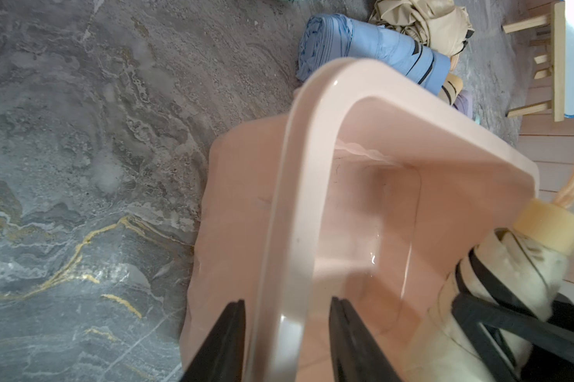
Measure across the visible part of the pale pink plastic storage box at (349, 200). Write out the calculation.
True size ~ 12.2 cm
Opposite edges: (246, 338), (430, 94)
Apparent size = sqrt((430 - 246)**2 + (338 - 94)**2) = 306 px
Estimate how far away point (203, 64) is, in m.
0.193
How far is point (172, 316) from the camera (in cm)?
19.8
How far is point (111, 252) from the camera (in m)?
0.171
